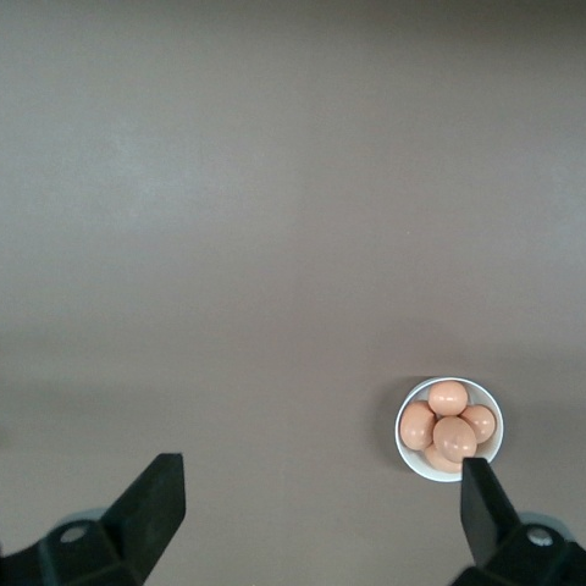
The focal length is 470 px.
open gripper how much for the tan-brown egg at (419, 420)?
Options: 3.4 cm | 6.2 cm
3.4 cm
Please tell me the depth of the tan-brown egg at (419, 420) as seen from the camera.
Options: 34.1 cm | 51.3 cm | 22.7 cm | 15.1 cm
51.3 cm
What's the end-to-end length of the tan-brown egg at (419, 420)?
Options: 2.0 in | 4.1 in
2.0 in
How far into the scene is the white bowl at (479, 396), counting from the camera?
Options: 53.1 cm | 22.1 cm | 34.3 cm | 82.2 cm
53.1 cm
